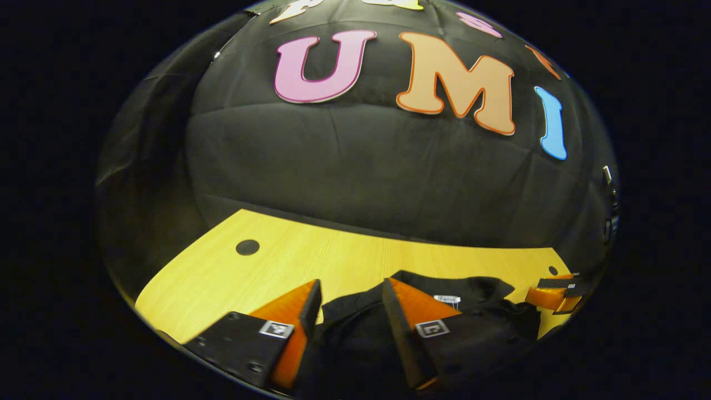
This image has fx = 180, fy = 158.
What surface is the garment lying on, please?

A yellow wooden table.

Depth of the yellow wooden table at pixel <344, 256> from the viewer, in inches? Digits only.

12.6

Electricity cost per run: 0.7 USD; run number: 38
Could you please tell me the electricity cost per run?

0.7 USD

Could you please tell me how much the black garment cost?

I'm sorry, but the photo can't tell me its price.

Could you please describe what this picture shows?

A fisheye view shows a gripper with orange and black fingers over a black garment on a yellow wooden table, with colorful letters on a dark backdrop behind it.

